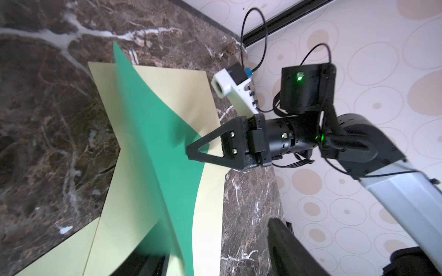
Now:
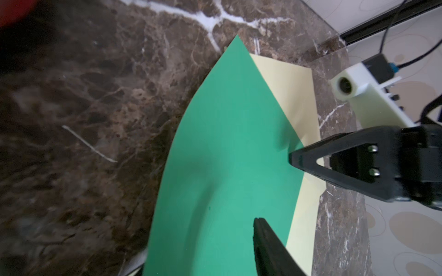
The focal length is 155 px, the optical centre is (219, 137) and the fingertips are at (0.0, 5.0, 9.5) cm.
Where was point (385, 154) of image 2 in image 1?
[238, 137]
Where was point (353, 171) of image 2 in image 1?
[229, 152]
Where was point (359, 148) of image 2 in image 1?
[228, 135]
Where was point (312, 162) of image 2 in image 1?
[195, 152]
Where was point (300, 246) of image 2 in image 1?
[208, 218]
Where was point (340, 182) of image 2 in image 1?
[216, 163]
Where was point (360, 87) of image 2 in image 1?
[225, 88]
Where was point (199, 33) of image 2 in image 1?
[47, 51]
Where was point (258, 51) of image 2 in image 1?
[137, 62]
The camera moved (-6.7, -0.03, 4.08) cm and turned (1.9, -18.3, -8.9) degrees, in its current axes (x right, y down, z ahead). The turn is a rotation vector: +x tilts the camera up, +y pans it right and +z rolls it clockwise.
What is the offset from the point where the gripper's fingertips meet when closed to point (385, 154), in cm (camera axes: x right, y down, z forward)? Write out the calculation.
In image 1: (238, 137)
Lens distortion: small
Corrected for the turn = (238, 137) rotated by (-1.9, 18.3, 8.9) degrees = (291, 150)
Disparity in x = 291 - 385 = -94 px
Pixels from centre = 291 - 219 = 72 px
Depth = (focal length · move right - pixels from centre · move ahead) / disparity = (155 · (-6.7) - 72 · 4.08) / (-94) = (-1038.5 - 293.76) / (-94) = -1332.26 / (-94) = 14.2 cm
Right of the camera ≈ 15.3 cm
Down from the camera ≈ 1.4 cm
From the fingertips = (right, down, depth) - fingertips = (15.3, 1.4, 14.2) - (0.0, 5.0, 9.5) = (15.3, -3.6, 4.7) cm
Between the fingers? no
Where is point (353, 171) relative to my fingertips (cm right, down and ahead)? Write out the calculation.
In image 1: (229, 152)
Lens distortion: small
Corrected for the turn = (229, 152) rotated by (-1.9, 18.3, 8.9) degrees = (278, 164)
Disparity in x = 278 - 353 = -75 px
Pixels from centre = 278 - 219 = 59 px
Depth = (focal length · move right - pixels from centre · move ahead) / disparity = (155 · (-6.7) - 59 · 4.08) / (-75) = (-1038.5 - 240.72) / (-75) = -1279.22 / (-75) = 17.1 cm
Right of the camera ≈ 14.9 cm
Down from the camera ≈ 3.4 cm
From the fingertips = (right, down, depth) - fingertips = (14.9, 3.4, 17.1) - (0.0, 5.0, 9.5) = (14.9, -1.6, 7.6) cm
Between the fingers? no
